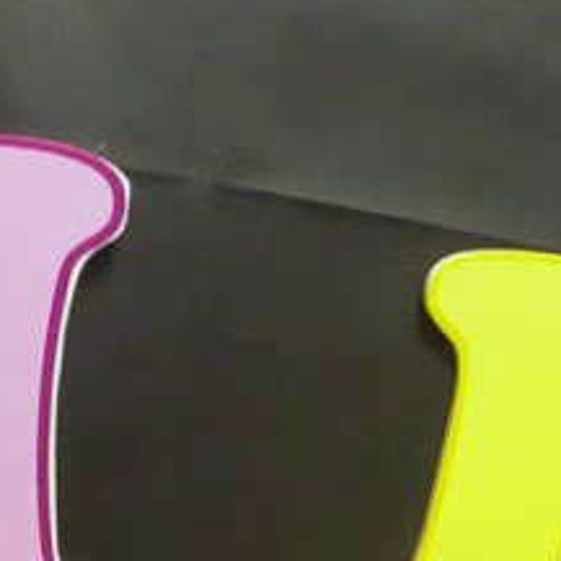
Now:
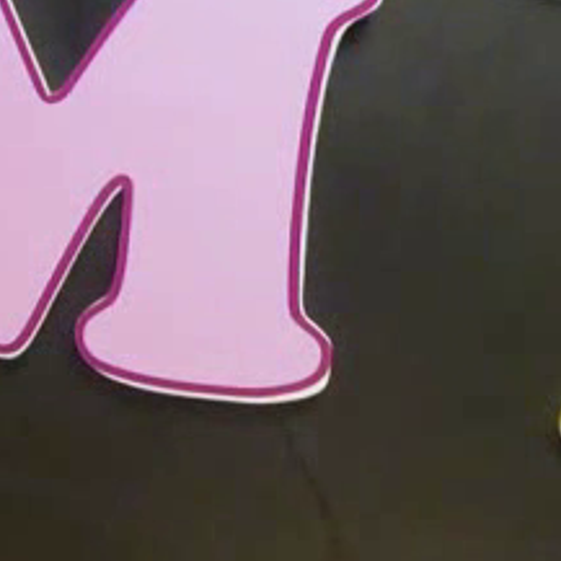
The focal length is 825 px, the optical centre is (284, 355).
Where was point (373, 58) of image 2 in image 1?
[120, 288]
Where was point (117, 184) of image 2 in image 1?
out of view
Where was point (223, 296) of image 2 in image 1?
out of view
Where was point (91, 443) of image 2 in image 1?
out of view
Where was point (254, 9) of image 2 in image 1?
out of view
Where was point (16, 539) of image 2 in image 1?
out of view
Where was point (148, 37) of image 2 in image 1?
out of view
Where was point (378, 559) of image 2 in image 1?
out of view
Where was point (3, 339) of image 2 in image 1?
out of view
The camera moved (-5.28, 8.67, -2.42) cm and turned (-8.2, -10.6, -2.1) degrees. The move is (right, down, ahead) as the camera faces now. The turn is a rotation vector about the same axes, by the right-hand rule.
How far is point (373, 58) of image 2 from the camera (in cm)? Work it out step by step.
Match in image 1: (120, 288)
Lens distortion: too large to triangulate
Depth by eye: about 42.0 cm
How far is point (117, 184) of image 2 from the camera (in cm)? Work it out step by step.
Match in image 1: out of view, so can't triangulate
Depth by eye: about 43.0 cm
